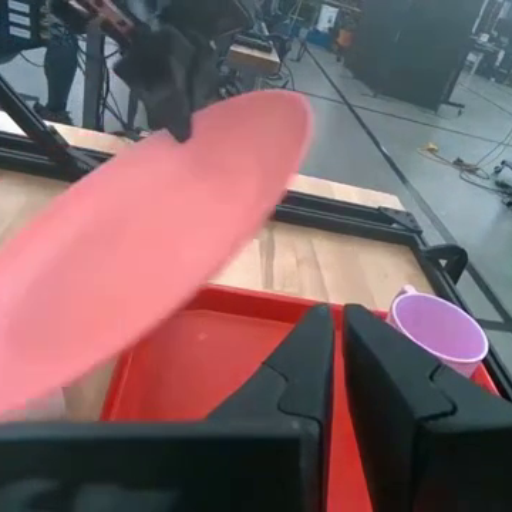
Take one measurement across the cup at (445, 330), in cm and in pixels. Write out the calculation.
Actual size ≈ 8.6 cm
Endpoints: (397, 296), (483, 357)
Size in the image = √((483 - 397)² + (357 - 296)²) = 105 px
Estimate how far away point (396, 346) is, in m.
0.081
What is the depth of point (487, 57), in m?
4.902
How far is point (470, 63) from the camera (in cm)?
498.6
